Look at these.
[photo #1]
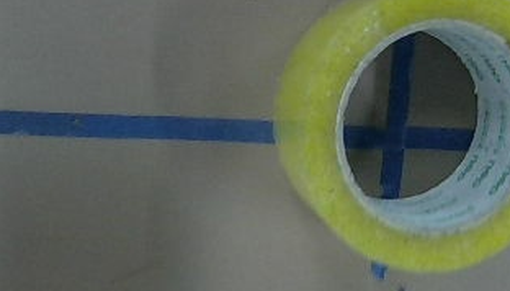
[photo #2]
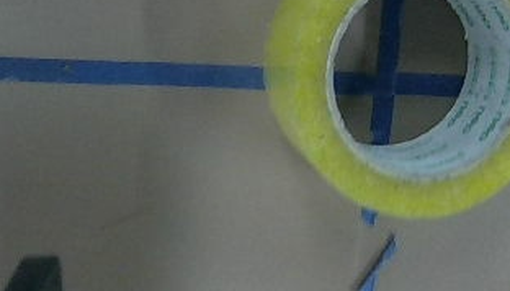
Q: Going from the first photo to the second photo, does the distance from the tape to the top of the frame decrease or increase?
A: decrease
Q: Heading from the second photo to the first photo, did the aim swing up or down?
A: up
